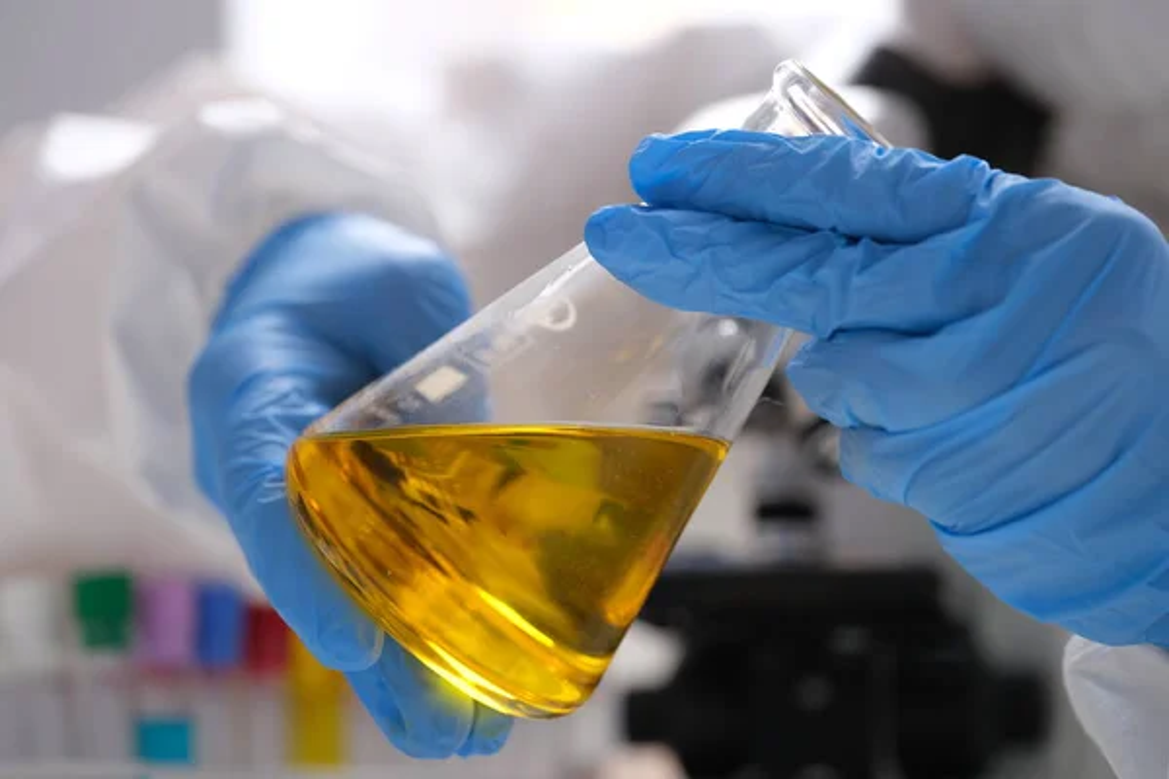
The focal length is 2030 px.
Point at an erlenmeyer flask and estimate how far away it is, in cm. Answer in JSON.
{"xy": [540, 466], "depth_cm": 35.1}
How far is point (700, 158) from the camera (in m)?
0.365
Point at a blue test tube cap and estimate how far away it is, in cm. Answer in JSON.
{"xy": [221, 626], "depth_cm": 59.5}
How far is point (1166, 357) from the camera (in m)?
0.362
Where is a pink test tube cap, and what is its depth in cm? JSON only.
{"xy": [166, 624], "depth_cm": 58.6}
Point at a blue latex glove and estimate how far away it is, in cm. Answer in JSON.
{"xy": [283, 388], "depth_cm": 42.9}
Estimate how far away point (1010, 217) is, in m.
0.360
